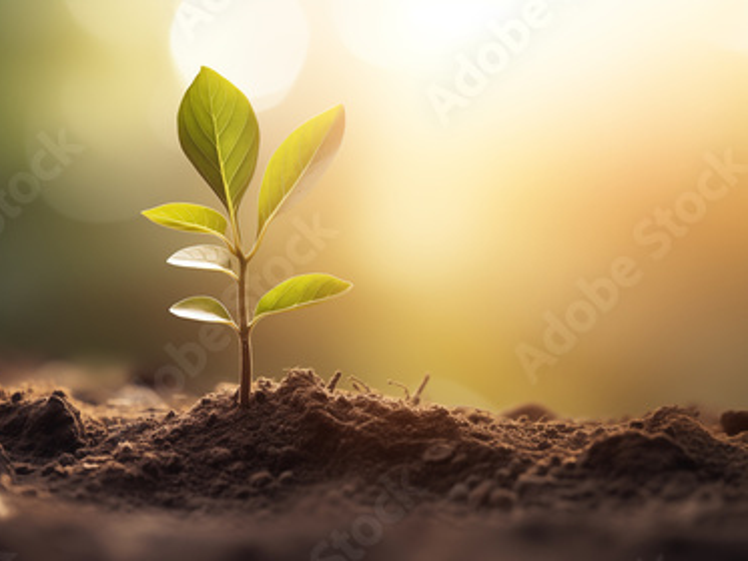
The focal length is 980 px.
> I'd like the distance from the camera to the green leaf near (219, 135). (in cm) Format: JSON
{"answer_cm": 34.1}
> For the small sprout near (231, 175) and the spot at pixel (652, 461), whose distance to the camera is larger? Format: JSON
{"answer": "small sprout near (231, 175)"}
> how far is the plant stem near (243, 333) from the small sprout near (231, 175) in real life
(in cm) Format: JSON
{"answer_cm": 5.6}
> Tell me if the spot at pixel (412, 453) is beyond 13 cm from the camera. Format: JSON
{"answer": true}
